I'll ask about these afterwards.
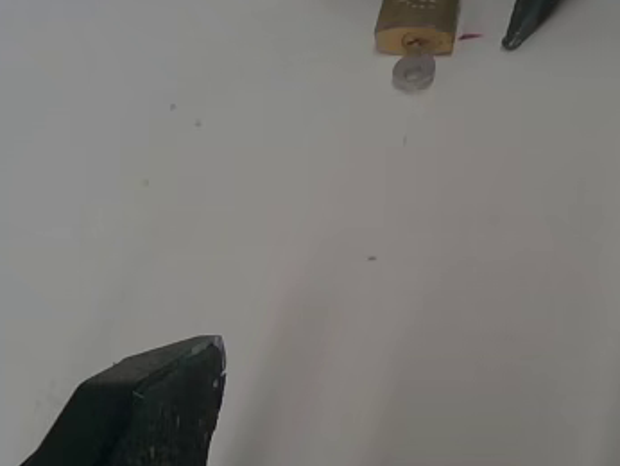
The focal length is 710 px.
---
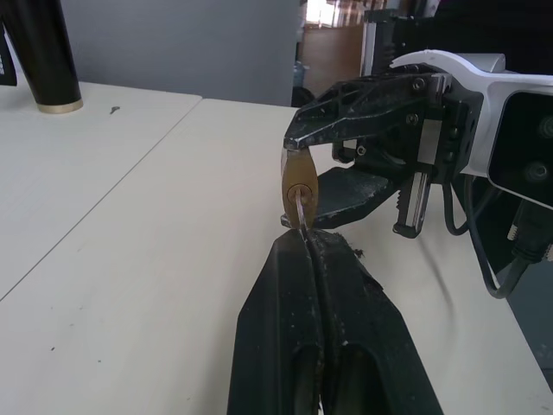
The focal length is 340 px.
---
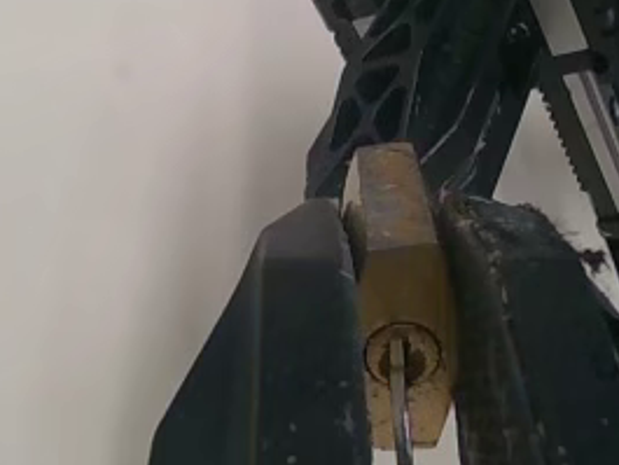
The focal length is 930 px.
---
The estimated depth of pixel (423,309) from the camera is 9.4 cm.
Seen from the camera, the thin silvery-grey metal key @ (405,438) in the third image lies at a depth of 9.6 cm.
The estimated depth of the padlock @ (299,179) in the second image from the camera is 10.2 cm.
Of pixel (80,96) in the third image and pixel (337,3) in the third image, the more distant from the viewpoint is pixel (80,96) in the third image.
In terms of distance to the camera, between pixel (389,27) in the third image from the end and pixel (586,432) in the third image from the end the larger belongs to pixel (389,27) in the third image from the end.
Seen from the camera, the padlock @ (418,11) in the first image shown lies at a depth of 20.7 cm.
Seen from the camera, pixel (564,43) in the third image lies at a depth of 17.1 cm.
